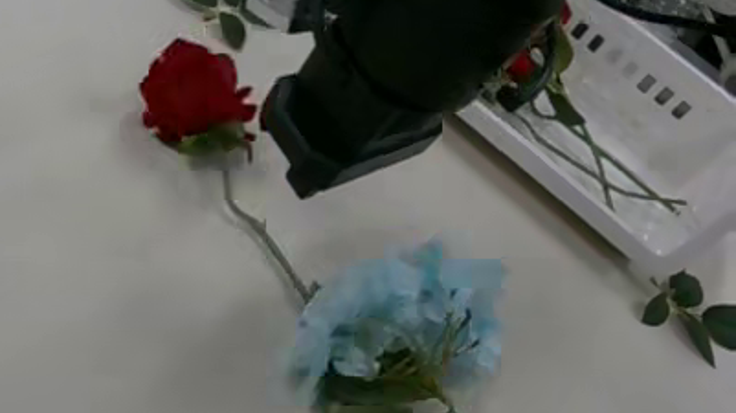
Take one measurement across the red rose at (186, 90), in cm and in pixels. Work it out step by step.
Physical size ≈ 8.0 cm
Edges: (142, 92), (250, 89)
Apparent size = √((250 - 142)² + (92 - 89)²) = 108 px
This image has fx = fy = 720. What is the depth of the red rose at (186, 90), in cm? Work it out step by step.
Depth = focal length × physical size / apparent size = 720 × 8.0 / 108 = 53.3 cm
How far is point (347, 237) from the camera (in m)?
0.56
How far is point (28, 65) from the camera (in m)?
0.54
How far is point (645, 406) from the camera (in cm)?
58.4
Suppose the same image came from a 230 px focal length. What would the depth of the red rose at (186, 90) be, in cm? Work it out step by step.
Depth = focal length × physical size / apparent size = 230 × 8.0 / 108 = 17.0 cm
